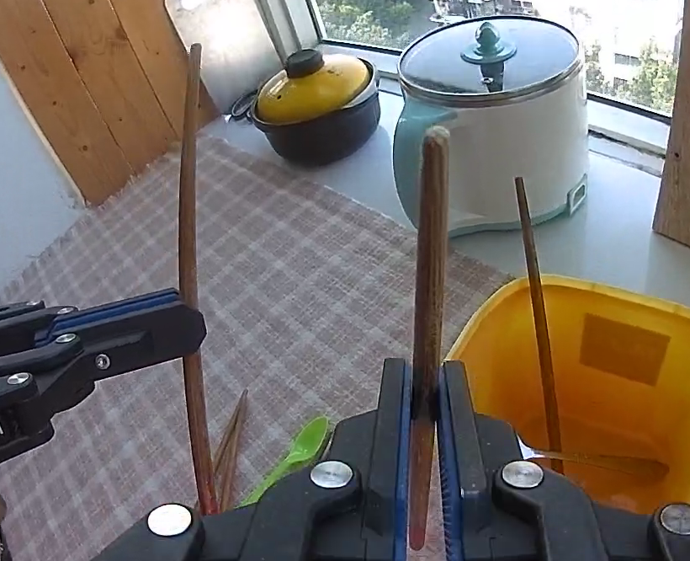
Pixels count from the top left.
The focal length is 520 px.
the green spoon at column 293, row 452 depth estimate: 38.7 centimeters
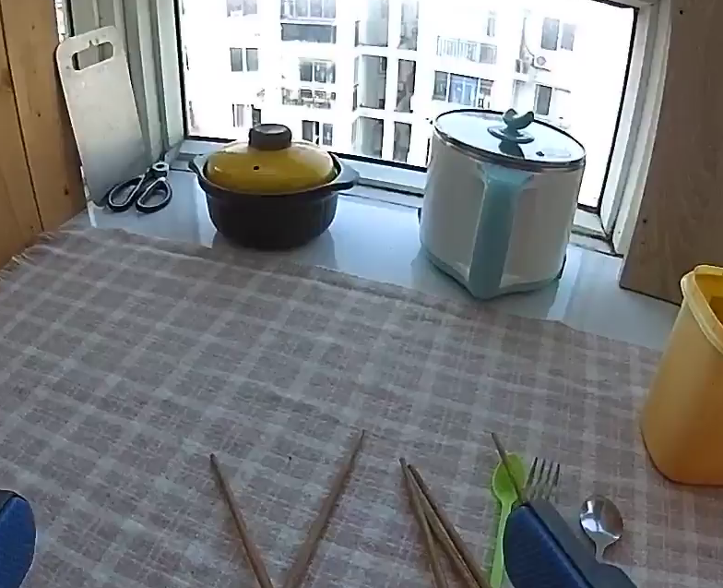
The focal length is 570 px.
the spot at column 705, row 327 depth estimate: 34.0 centimeters
